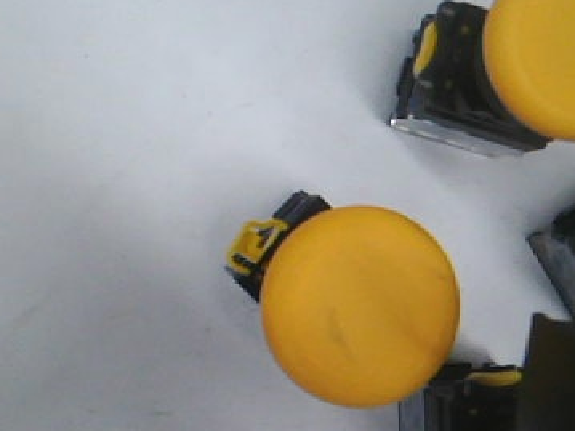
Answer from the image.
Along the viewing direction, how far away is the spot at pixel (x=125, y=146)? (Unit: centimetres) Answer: 21.6
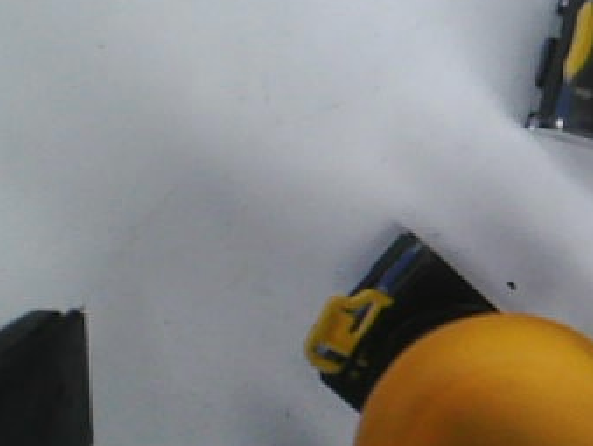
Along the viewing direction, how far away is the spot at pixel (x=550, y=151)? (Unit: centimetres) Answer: 17.9
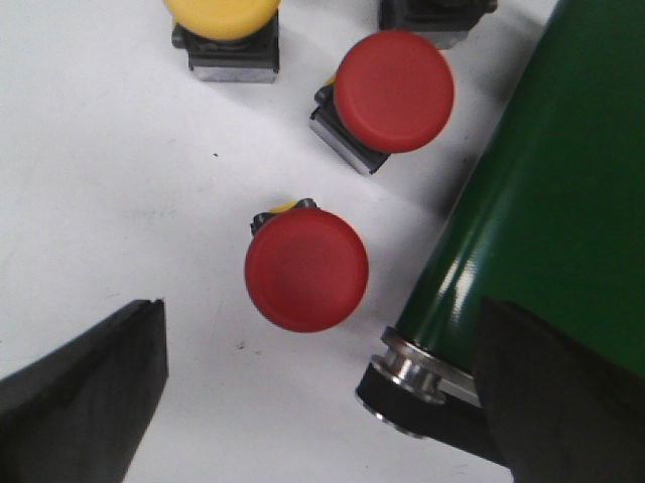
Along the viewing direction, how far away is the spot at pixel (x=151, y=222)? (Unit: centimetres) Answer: 22.0
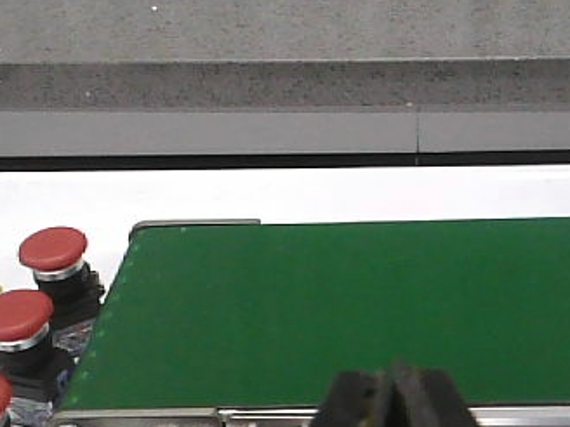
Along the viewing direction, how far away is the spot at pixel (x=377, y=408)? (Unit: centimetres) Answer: 10.3
